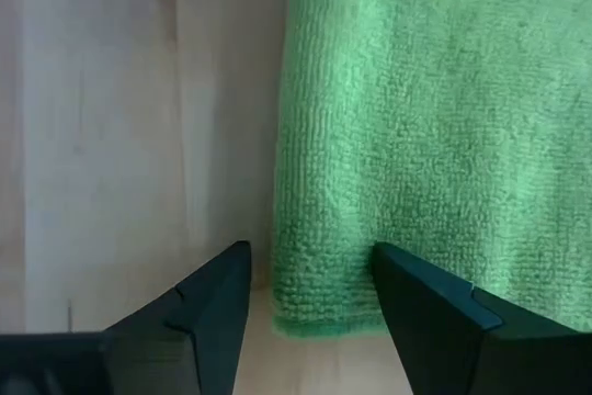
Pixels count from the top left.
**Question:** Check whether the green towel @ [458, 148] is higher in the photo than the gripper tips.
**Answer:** yes

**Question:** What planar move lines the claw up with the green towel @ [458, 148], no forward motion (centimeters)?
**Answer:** 4.4cm right, 3.0cm up

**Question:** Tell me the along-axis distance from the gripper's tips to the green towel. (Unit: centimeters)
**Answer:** roughly 1.5cm

